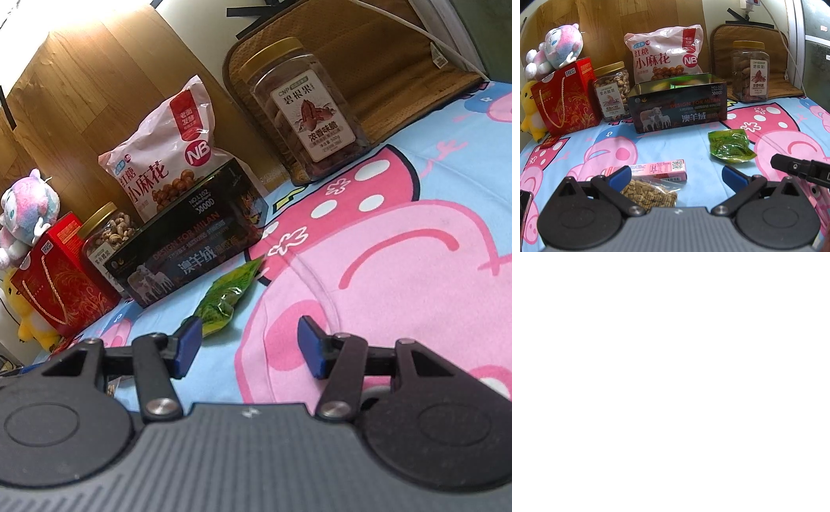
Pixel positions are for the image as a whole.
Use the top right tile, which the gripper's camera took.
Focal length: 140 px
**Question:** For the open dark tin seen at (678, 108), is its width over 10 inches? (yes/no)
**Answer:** No

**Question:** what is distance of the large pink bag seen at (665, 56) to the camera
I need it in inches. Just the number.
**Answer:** 14.1

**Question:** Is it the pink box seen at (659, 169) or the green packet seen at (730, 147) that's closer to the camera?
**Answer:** pink box

